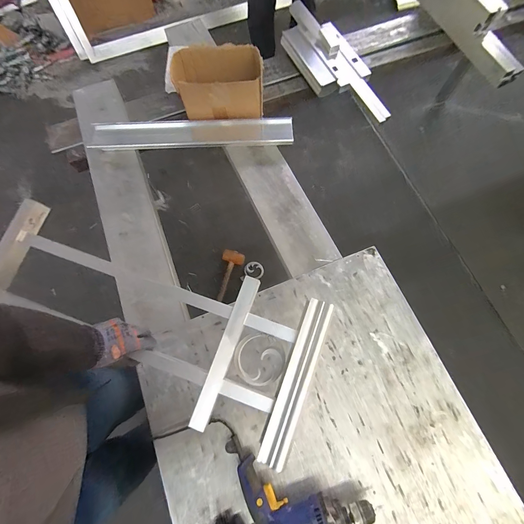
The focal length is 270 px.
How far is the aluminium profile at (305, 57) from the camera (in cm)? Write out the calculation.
Endpoints: (285, 30), (331, 93)
Actual span ≈ 29.1 cm
Apparent span = √((331 - 285)² + (93 - 30)²) = 78 px
Distance = focal length × actual span / apparent span = 270 × 29.1 / 78 = 100.7 cm
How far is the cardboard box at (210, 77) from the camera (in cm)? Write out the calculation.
Endpoints: (171, 81), (263, 81)
Actual span ≈ 28.1 cm
Apparent span = 263 - 171 = 92 px
Distance = focal length × actual span / apparent span = 270 × 28.1 / 92 = 82.5 cm
